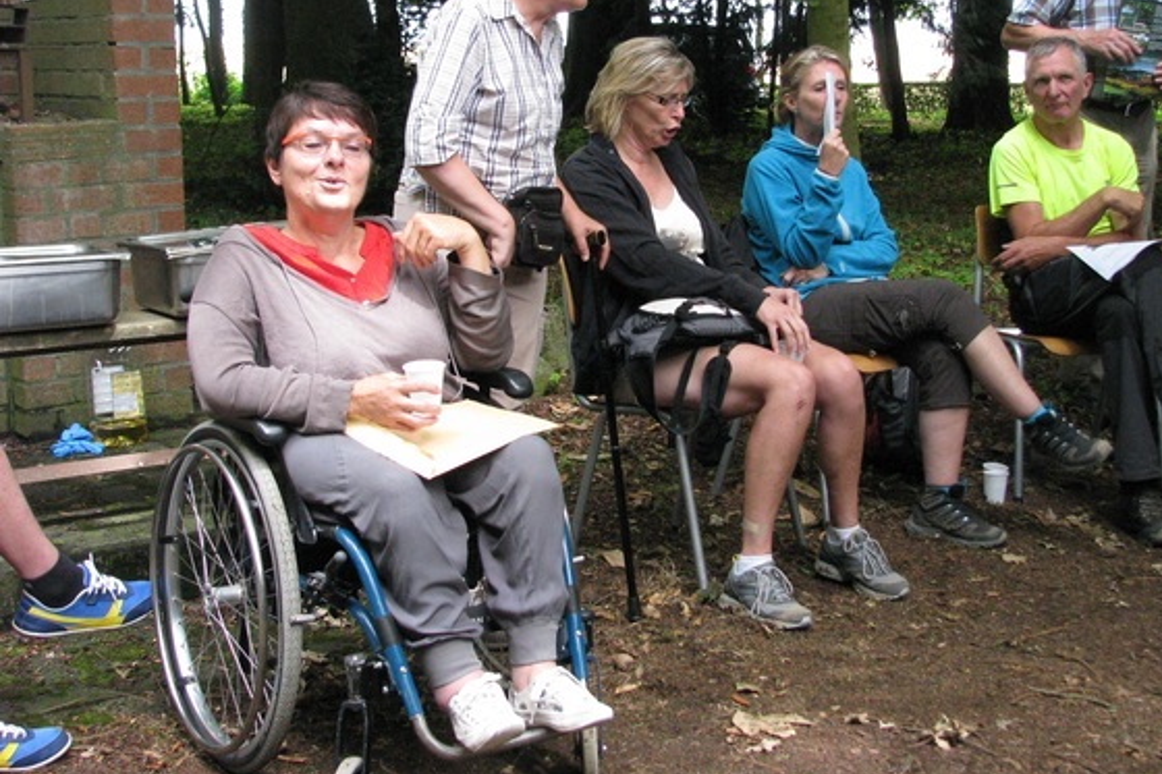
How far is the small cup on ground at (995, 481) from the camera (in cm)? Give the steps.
Edge pixels: (995, 461), (995, 505)
Real size ≈ 14.5 cm
Size in pixels = 505 - 461 = 44 px
Focal length ≈ 1560 px
Depth = focal length · real size / size in pixels = 1560 · 14.5 / 44 = 514.1 cm
